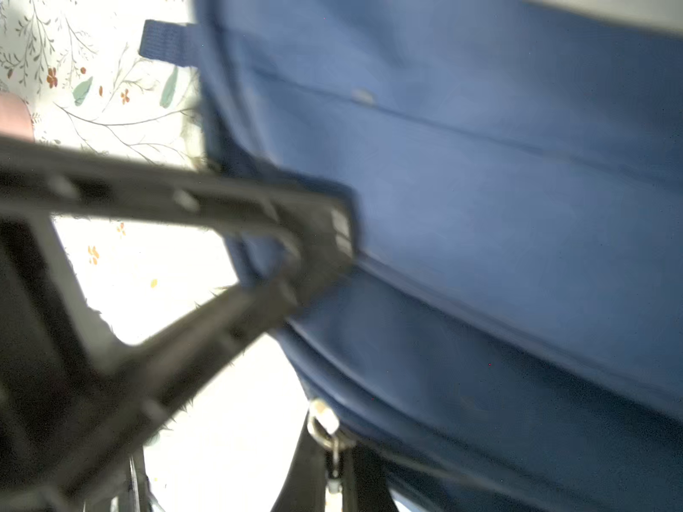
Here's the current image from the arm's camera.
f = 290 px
[request] The surface at <181, 136> — depth?
[a] 209 millimetres [b] 112 millimetres
[reply] a
[request] How far back from the lens is the surface at <255, 444>?
[a] 202 millimetres [b] 100 millimetres
[reply] a
[request] How far is the surface at <48, 33> from where the picture was taken?
[a] 82 millimetres [b] 147 millimetres [c] 261 millimetres
[reply] c
[request] Who is nearer to the camera, the surface at <65, 59> or the surface at <313, 424>?
[a] the surface at <65, 59> [b] the surface at <313, 424>
[reply] b
[request] What's the camera's distance to the surface at <147, 303>?
[a] 109 millimetres [b] 24 millimetres [c] 234 millimetres [d] 51 millimetres
[reply] c
[request] What's the 3D distance the surface at <289, 446> to the surface at <255, 444>?
[a] 16 millimetres [b] 28 millimetres [c] 5 millimetres [d] 9 millimetres
[reply] b
[request] how far away is the surface at <147, 303> from the surface at <181, 136>
[a] 211 millimetres [b] 128 millimetres [c] 572 millimetres [d] 347 millimetres
[reply] b
